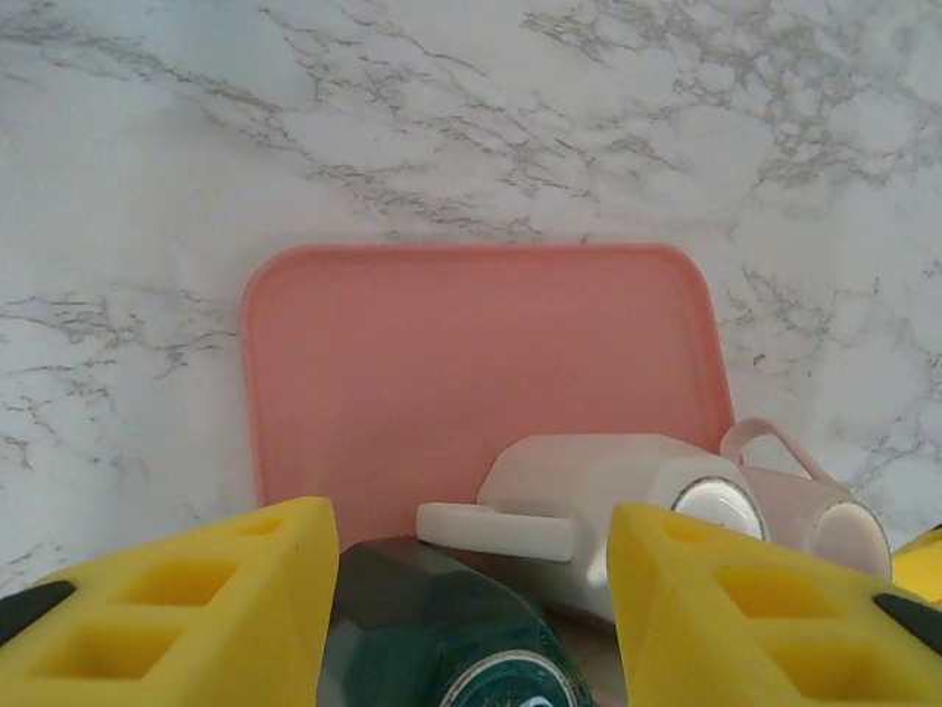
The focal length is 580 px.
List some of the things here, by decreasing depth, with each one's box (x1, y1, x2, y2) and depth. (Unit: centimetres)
pink tray: [243, 246, 733, 546]; 27.2 cm
pale pink mug: [720, 418, 892, 580]; 22.9 cm
white mug: [417, 435, 767, 623]; 22.3 cm

